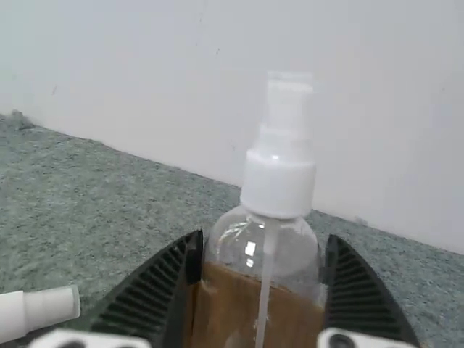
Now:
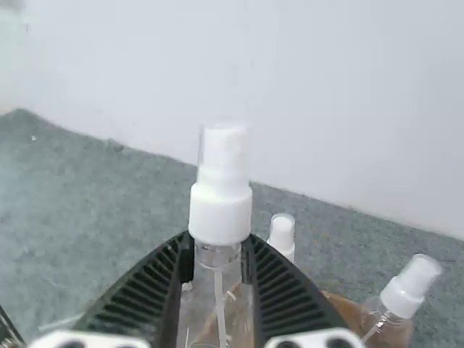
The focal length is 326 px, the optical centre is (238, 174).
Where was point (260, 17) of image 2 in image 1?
out of view
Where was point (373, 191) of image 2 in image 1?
[393, 195]
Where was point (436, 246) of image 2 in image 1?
out of view
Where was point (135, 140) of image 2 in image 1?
[55, 119]
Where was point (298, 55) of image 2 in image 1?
out of view
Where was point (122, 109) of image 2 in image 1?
[42, 71]
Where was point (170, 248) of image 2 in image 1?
on the gripper
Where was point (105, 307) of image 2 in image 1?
on the gripper
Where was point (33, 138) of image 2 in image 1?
out of view
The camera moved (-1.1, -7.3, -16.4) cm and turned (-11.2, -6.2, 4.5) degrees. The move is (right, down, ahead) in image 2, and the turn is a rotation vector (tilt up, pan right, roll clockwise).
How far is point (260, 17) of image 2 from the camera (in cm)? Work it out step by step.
Match in image 1: out of view, so can't triangulate
Estimated depth ≈ 37.7 cm
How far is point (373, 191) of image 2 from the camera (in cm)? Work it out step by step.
Match in image 1: (393, 195)
Lens distortion: small
Corrected for the turn = (393, 195) rotated by (11.2, 6.2, -4.5) degrees = (439, 116)
Shift in y = 116 − 191 = -75 px
Pixels from centre = 116 − 174 = -58 px
Depth = (focal length × move down − pixels from centre × move ahead) / shift = (326 × (-7.3) − (-58) × (-16.4)) / (-75) = (-2379.8 − 951.2) / (-75) = -3331 / (-75) = 44.4 cm
